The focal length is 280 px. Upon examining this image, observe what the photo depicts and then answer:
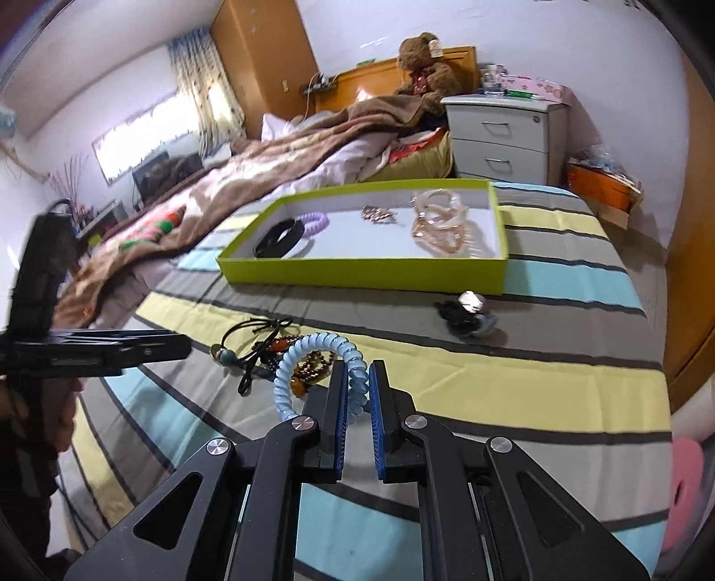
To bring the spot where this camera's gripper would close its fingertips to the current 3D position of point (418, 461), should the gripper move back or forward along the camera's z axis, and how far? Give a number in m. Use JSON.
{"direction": "back", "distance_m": 0.065}

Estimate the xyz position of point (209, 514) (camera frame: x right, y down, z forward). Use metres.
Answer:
(-0.031, 0.046, 0.039)

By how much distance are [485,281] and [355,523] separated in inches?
6.76

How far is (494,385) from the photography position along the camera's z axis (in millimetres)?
138

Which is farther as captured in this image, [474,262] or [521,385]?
[474,262]

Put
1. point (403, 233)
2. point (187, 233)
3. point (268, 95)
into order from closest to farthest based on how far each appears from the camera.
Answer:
point (403, 233) < point (187, 233) < point (268, 95)

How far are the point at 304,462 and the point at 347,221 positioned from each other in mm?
284

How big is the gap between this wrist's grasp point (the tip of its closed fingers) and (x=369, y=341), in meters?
0.058

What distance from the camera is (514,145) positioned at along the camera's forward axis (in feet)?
2.274

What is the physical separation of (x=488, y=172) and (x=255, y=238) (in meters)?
0.894

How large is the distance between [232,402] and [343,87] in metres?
2.128

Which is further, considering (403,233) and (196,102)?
(196,102)

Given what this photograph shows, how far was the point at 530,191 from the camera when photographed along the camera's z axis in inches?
11.22

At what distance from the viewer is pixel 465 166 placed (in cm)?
90.5

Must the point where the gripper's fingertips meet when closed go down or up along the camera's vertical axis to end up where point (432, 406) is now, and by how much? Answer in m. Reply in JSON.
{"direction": "down", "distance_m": 0.022}

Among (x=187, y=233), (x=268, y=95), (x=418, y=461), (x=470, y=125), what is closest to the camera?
(x=418, y=461)

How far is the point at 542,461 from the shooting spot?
0.319 feet

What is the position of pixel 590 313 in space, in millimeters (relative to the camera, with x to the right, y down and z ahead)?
(171, 9, 146)

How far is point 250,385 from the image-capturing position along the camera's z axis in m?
0.181

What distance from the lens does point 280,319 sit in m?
0.224

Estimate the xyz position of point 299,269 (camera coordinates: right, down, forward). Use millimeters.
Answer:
(-47, -26, 231)

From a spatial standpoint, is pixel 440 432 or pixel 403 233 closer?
pixel 440 432

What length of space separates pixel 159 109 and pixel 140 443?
3.042m

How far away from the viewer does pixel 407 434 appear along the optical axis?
0.235ft

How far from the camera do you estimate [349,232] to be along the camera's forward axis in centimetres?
29.4

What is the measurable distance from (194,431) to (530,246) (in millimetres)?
319

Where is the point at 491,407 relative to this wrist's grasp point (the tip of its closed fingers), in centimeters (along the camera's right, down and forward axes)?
(7.3, 2.2, 0.0)
